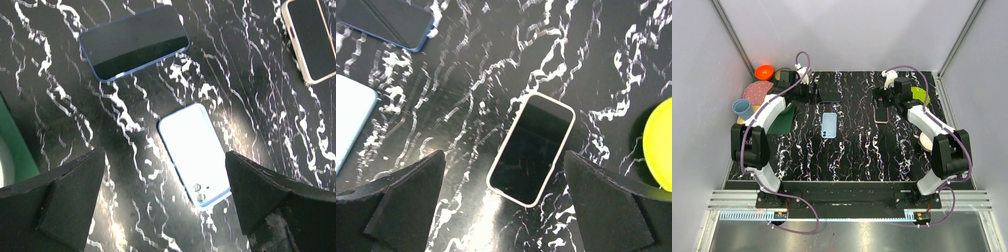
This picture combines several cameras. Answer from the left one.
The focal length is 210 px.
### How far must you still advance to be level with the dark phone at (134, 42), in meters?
Something like 0.195 m.

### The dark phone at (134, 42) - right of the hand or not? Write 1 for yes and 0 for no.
0

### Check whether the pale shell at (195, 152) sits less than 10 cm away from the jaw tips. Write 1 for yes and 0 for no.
0

